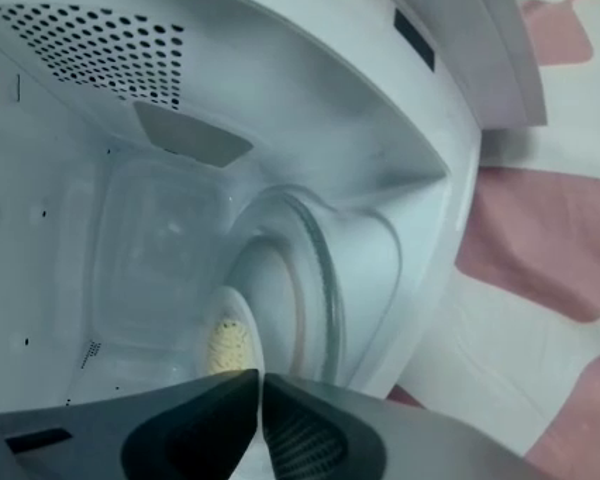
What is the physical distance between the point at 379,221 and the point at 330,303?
0.048m

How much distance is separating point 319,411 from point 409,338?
51 mm

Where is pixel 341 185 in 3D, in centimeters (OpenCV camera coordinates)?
(2.3, -3.1, 11.9)

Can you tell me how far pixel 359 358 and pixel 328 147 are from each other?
0.309ft

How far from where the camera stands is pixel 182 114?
89 mm

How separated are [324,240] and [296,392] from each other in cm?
8.0

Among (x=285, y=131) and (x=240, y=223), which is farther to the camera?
(x=240, y=223)

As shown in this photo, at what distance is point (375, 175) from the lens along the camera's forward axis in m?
0.095

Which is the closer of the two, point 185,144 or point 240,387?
point 240,387

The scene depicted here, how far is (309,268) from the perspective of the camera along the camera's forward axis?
0.128 meters

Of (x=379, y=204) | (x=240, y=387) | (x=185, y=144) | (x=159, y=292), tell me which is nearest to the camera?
(x=240, y=387)

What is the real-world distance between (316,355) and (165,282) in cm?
24.6

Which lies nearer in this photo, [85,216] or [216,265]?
[85,216]

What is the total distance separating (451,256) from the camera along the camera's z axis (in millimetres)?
88

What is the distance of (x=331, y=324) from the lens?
10.5 centimetres

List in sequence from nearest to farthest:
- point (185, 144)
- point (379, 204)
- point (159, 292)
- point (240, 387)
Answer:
point (240, 387) → point (379, 204) → point (185, 144) → point (159, 292)

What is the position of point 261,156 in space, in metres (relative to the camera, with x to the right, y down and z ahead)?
(-0.024, -0.055, 0.135)

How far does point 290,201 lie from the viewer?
0.523 ft

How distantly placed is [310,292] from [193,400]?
84mm

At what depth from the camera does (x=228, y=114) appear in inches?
3.24

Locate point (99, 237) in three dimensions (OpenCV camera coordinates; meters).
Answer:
(-0.240, -0.011, 0.188)

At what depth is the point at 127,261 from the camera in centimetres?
22.2

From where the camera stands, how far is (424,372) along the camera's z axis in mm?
100
